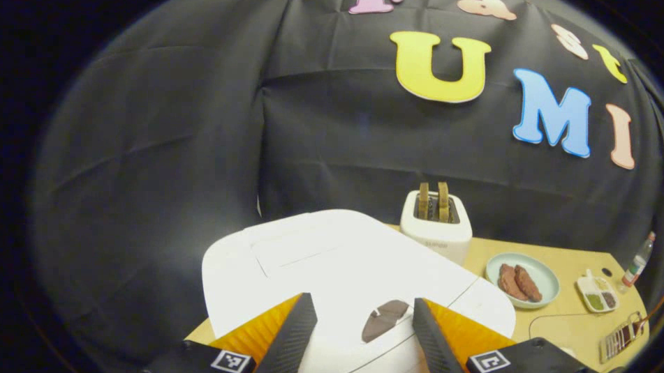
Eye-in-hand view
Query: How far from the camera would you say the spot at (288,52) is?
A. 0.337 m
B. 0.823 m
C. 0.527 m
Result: B
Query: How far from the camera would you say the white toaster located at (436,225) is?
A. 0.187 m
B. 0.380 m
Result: B
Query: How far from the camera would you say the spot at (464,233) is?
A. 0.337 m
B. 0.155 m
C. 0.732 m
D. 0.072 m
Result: A
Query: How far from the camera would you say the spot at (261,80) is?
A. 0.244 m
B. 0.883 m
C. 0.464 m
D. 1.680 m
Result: B
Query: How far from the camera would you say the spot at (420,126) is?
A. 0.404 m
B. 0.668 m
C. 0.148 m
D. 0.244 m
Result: B
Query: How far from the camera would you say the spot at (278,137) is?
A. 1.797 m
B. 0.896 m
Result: B
